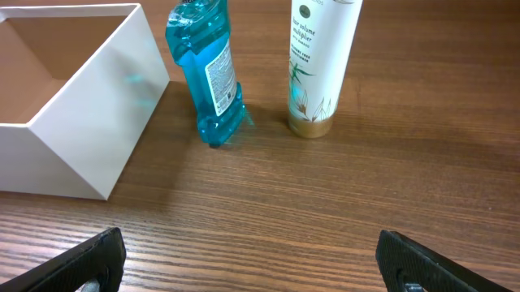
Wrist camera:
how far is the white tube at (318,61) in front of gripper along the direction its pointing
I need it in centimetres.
14.6 centimetres
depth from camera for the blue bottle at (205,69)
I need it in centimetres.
21.3 centimetres
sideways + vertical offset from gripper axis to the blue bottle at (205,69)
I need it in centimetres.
4.3 centimetres to the left, 3.8 centimetres up
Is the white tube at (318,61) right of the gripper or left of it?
right
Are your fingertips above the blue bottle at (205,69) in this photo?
no
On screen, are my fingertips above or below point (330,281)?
above
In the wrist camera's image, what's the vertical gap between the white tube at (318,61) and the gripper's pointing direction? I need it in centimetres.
4.5 centimetres up
